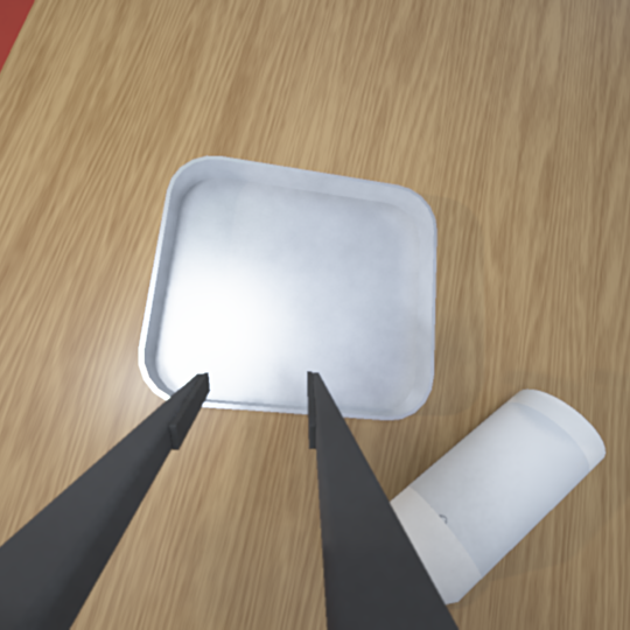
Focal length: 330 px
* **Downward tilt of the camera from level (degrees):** 77 deg
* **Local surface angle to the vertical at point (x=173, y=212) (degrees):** 3 deg
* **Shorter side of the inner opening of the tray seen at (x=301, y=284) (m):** 0.161 metres
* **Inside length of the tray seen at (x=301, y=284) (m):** 0.184 metres
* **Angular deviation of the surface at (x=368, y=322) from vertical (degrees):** 90 deg
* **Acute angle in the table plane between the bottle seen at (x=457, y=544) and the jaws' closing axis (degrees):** 34 deg
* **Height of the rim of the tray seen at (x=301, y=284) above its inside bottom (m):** 0.022 metres
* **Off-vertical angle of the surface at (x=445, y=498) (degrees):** 37 deg
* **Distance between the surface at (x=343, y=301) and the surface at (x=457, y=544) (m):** 0.158 metres
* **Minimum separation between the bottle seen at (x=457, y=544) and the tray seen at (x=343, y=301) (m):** 0.035 metres
